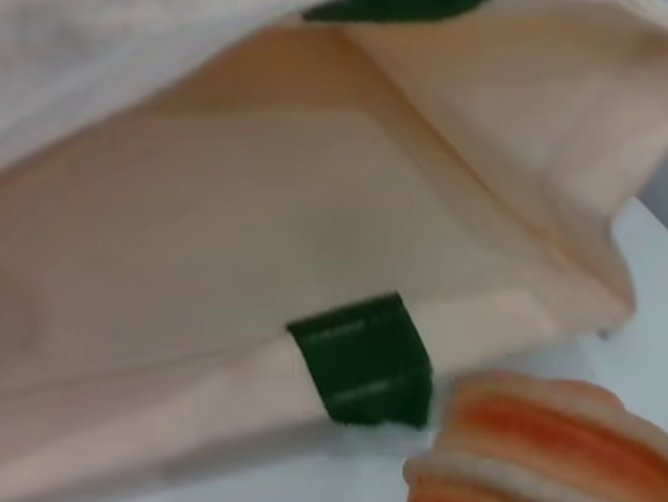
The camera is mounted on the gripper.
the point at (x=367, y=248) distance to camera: 341 mm
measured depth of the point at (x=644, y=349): 359 mm
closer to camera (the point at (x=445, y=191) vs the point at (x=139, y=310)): the point at (x=139, y=310)
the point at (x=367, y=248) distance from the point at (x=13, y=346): 121 mm
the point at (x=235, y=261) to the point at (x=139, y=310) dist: 37 mm
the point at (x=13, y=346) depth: 293 mm
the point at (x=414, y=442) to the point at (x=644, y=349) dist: 99 mm
